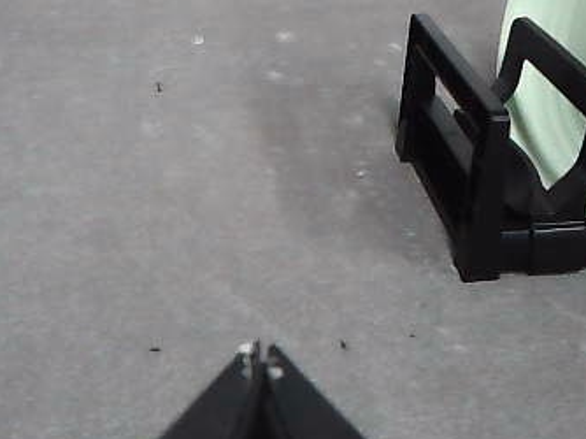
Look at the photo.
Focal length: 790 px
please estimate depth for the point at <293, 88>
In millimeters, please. ~508 millimeters
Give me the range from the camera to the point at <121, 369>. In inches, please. ~12 inches
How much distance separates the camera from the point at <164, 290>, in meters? ~0.33 meters
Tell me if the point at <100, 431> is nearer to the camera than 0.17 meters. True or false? false
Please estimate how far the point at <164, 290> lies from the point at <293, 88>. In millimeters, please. ~214 millimeters
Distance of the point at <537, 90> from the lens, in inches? ~16 inches
